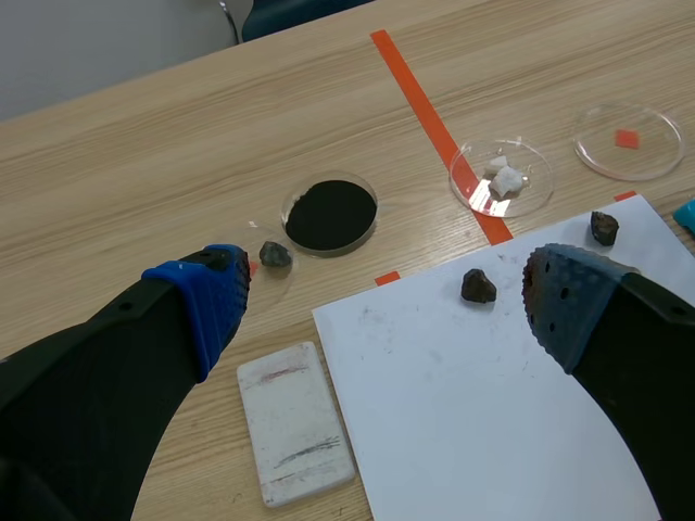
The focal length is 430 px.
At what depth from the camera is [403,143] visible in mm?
425

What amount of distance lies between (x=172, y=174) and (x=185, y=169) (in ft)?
0.047

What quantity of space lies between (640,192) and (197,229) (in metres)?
0.398

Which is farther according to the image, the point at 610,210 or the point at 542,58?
the point at 542,58

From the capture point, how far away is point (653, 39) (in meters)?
0.451

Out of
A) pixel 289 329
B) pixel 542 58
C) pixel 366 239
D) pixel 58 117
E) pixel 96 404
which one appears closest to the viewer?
pixel 96 404

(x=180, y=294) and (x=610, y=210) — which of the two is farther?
(x=610, y=210)

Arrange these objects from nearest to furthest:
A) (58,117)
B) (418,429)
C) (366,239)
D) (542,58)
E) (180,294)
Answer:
(180,294) → (418,429) → (366,239) → (542,58) → (58,117)

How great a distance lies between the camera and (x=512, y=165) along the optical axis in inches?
15.49

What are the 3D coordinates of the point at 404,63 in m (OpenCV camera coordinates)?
(0.061, -0.233, 0.483)

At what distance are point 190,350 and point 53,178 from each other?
483 mm

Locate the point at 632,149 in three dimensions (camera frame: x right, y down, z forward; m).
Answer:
(0.257, -0.109, 0.386)

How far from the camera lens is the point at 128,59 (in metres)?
0.809

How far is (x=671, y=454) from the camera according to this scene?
77mm

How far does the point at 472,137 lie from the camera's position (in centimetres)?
41.7

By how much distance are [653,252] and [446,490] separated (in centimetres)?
24.4

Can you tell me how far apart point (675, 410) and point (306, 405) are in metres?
0.259

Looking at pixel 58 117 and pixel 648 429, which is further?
pixel 58 117

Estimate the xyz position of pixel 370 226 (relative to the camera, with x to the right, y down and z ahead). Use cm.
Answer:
(1.7, -3.6, 37.3)

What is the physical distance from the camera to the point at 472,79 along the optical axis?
1.497 feet

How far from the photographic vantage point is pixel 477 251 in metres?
0.356

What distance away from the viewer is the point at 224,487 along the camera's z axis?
0.962ft

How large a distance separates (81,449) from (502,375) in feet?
0.937
